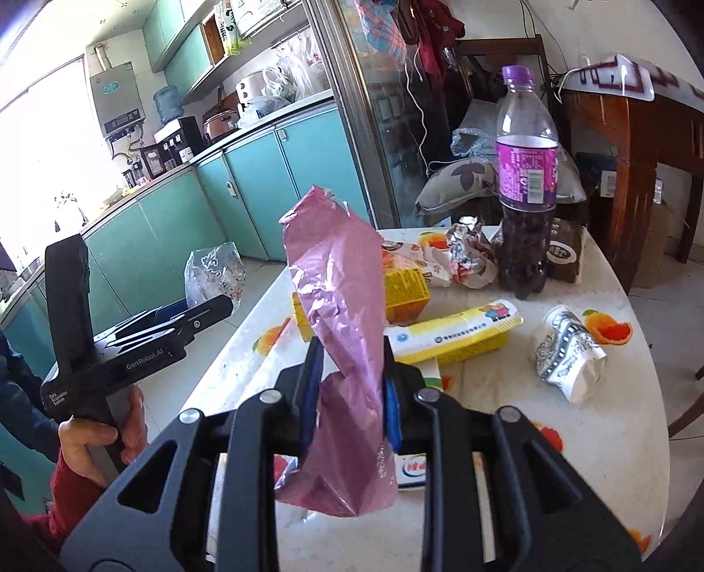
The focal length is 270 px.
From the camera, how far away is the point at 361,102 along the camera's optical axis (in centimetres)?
48.3

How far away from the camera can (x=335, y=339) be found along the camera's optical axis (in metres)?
0.106

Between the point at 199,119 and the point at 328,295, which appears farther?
the point at 199,119

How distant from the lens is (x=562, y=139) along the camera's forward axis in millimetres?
728

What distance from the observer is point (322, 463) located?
81mm

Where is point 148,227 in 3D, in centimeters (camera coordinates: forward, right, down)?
(122.7, -116.6, -28.0)

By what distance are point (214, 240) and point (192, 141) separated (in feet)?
2.460

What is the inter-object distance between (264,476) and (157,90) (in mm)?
2464

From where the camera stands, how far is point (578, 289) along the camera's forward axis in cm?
24.8

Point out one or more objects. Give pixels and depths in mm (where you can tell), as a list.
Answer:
- table (572, 440)
- dark packet (566, 255): 262 mm
- wooden sideboard (634, 145)
- pink plastic bag (343, 317): 104 mm
- crushed paper cup (568, 357): 160 mm

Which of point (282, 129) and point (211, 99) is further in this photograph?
point (211, 99)

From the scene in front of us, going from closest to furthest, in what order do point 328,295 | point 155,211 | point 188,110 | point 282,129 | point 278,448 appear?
point 278,448, point 328,295, point 282,129, point 155,211, point 188,110

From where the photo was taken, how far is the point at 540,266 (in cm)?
24.5

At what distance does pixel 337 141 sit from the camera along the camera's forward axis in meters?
0.828

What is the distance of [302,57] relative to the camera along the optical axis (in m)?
0.950

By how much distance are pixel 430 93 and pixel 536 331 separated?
0.885 m

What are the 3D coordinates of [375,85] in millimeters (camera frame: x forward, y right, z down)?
(514, 59, -442)

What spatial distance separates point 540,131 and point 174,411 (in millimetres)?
1247
